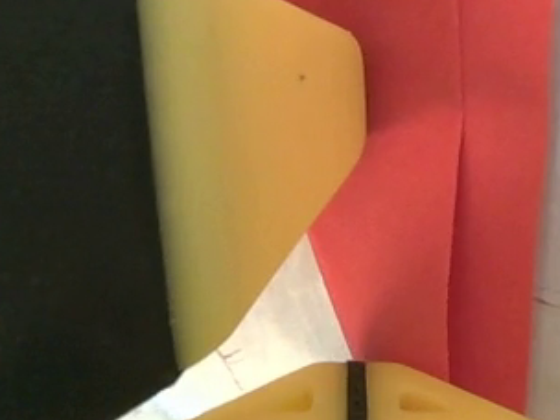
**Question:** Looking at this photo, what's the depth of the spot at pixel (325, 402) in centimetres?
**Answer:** 8.1

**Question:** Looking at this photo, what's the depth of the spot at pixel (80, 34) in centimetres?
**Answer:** 5.3

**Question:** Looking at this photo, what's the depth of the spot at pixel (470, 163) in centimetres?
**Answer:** 8.5

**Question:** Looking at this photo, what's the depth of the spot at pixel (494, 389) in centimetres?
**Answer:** 9.1

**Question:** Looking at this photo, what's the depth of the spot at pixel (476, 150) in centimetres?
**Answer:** 8.4

